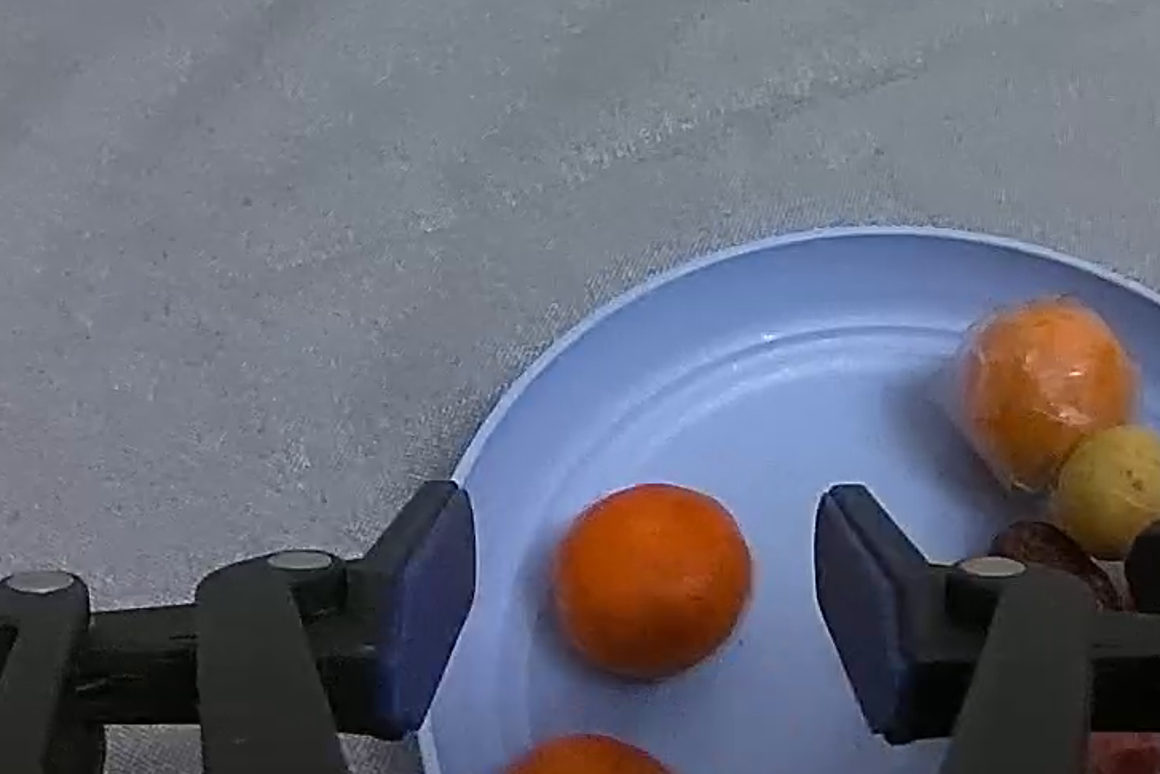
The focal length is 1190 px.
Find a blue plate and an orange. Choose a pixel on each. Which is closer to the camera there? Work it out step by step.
Blue plate: at (761, 377), depth ≈ 26.3 cm
Orange: at (654, 570), depth ≈ 20.5 cm
Comparison: 20.5 < 26.3
Closer to the camera: orange
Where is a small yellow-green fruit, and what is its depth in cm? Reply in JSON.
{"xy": [1125, 477], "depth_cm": 21.2}
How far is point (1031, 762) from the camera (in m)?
0.070
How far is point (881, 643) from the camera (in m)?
0.104
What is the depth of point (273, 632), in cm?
8.8
